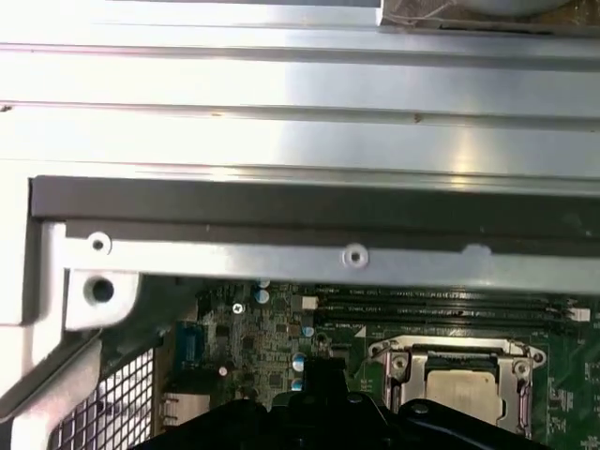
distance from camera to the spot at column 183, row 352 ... 8.2 inches
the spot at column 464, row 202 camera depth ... 2.7 inches
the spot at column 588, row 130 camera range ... 9.6 inches
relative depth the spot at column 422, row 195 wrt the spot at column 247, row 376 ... -5.8 inches
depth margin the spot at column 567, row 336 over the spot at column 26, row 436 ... 5.0 inches
